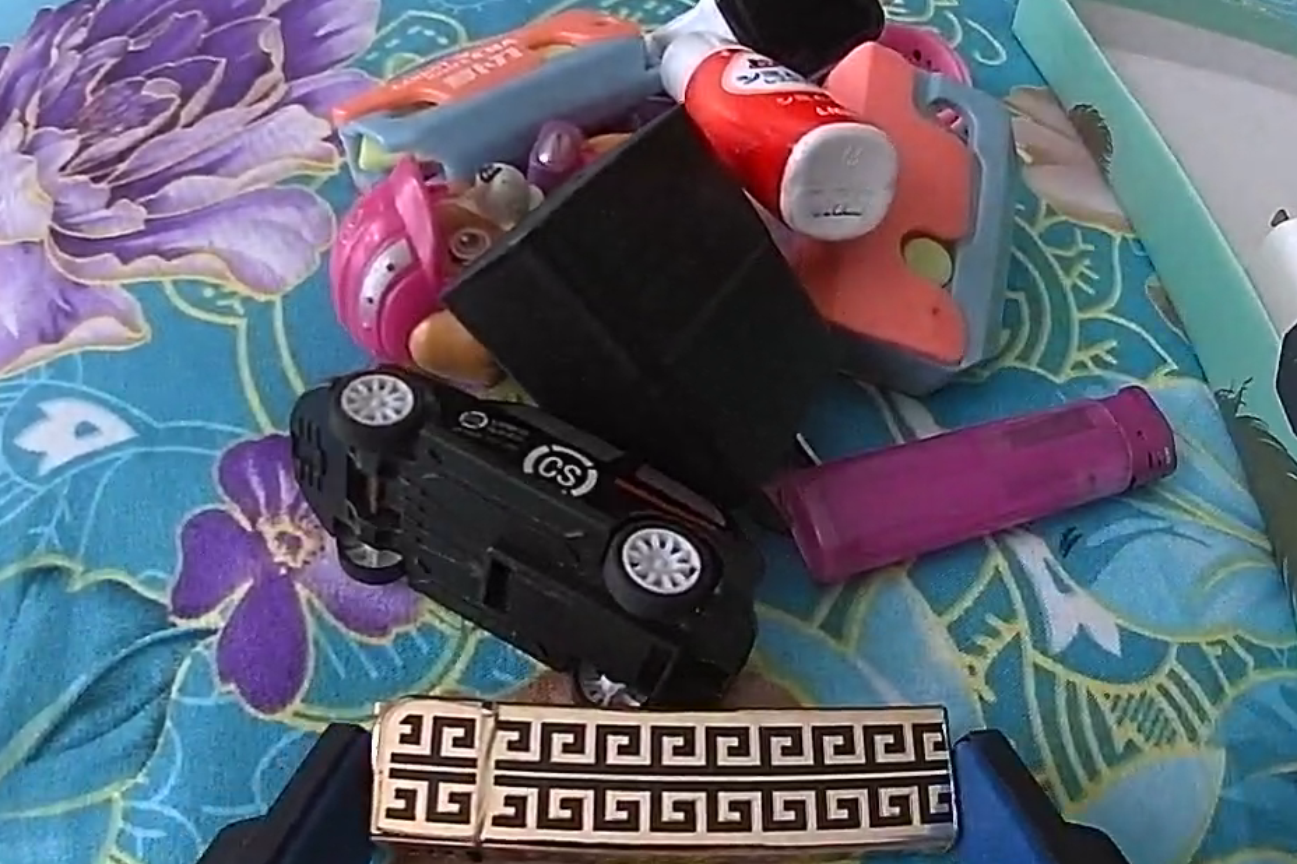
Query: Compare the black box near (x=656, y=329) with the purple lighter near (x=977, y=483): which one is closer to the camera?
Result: The black box sits closer.
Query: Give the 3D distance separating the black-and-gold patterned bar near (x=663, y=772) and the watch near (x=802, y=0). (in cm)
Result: Roughly 16.2 cm.
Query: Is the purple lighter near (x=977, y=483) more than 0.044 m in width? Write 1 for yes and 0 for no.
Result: 0
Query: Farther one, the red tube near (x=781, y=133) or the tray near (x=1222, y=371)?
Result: My answer is the tray.
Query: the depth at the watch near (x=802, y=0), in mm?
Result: Estimated at 167 mm.
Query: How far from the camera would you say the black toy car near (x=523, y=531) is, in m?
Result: It's 0.110 m away.
